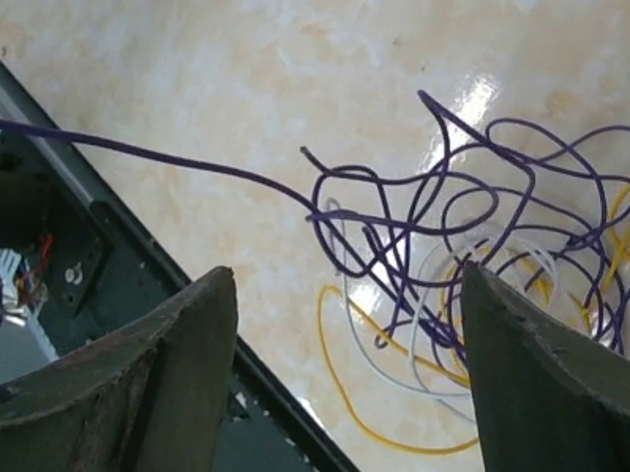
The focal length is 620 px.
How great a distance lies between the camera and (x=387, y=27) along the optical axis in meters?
0.33

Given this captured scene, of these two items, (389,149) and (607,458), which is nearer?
(607,458)

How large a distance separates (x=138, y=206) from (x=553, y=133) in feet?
0.99

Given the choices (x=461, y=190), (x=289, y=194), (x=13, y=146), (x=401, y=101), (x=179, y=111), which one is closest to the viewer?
(x=461, y=190)

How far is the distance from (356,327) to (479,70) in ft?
0.48

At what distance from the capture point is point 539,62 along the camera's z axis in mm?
272

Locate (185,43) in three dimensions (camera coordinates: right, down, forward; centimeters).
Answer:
(-9.0, -13.5, 43.2)

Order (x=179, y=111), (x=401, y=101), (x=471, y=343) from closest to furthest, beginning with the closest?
(x=471, y=343) → (x=401, y=101) → (x=179, y=111)

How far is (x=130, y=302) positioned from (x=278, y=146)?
0.550 feet

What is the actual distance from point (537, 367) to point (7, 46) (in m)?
0.64

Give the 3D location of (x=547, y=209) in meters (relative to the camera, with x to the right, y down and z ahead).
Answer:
(0.103, -0.012, 0.268)

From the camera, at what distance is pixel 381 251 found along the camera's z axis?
32.3 centimetres

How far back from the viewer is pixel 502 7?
283 mm

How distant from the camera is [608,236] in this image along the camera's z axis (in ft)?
0.82

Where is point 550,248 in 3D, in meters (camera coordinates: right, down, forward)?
(0.104, 0.006, 0.267)

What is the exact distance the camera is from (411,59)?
0.32 metres

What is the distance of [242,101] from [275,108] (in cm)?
3.0

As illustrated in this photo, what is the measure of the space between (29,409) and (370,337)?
0.27 m

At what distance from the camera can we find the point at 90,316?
0.48 metres

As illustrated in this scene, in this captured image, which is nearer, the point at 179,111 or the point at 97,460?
the point at 97,460

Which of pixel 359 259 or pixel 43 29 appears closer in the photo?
pixel 359 259

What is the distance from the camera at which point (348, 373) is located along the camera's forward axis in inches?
13.15

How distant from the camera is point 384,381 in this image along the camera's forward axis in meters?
0.32
